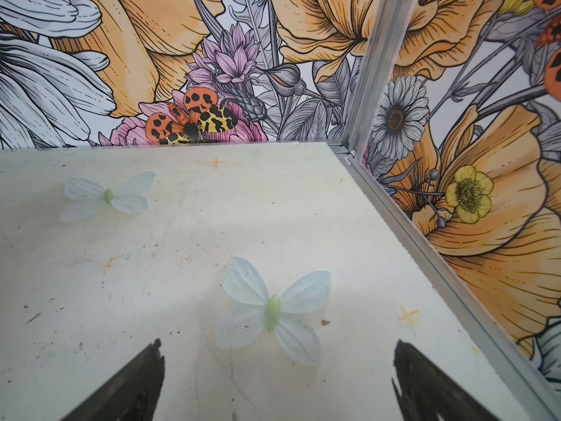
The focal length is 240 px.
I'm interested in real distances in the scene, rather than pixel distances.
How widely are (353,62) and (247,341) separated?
439mm

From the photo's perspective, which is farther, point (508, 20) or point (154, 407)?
point (508, 20)

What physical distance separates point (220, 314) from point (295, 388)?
0.257ft

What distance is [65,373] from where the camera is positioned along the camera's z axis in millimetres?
155

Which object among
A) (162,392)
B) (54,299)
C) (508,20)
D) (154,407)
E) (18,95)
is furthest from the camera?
(18,95)

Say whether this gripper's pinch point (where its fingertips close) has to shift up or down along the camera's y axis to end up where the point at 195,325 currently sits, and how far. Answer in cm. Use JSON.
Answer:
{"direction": "down", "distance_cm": 3.2}

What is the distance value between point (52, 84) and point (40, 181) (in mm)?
136

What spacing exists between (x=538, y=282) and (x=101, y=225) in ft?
1.483

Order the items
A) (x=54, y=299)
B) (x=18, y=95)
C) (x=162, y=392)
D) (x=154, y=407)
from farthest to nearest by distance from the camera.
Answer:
(x=18, y=95), (x=54, y=299), (x=162, y=392), (x=154, y=407)

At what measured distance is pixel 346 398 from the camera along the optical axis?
6.34 inches

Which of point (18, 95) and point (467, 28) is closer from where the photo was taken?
point (467, 28)

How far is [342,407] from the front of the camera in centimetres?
15.7

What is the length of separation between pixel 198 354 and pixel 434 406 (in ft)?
0.521

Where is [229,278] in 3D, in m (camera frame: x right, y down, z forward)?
(-0.049, 0.062, 0.222)

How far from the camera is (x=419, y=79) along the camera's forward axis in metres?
0.354

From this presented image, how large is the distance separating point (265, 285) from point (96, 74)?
0.366 meters

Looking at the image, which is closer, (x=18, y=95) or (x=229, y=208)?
(x=229, y=208)

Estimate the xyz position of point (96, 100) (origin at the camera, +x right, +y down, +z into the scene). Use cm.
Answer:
(-27.5, -15.2, 35.8)

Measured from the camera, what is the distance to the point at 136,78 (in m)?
0.354

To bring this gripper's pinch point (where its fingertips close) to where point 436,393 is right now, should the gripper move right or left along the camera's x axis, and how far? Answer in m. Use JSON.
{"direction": "right", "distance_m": 0.046}

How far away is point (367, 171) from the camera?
0.469 meters

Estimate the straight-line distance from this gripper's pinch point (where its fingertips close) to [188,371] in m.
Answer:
0.110

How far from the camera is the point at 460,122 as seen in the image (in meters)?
0.299

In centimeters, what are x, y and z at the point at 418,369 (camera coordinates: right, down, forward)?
(4.3, 4.7, 7.2)

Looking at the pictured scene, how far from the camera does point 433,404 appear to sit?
6.5 cm

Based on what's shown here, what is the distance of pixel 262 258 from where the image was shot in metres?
0.242

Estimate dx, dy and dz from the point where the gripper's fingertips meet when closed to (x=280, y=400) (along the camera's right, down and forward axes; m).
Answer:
(0.002, 0.068, 0.065)
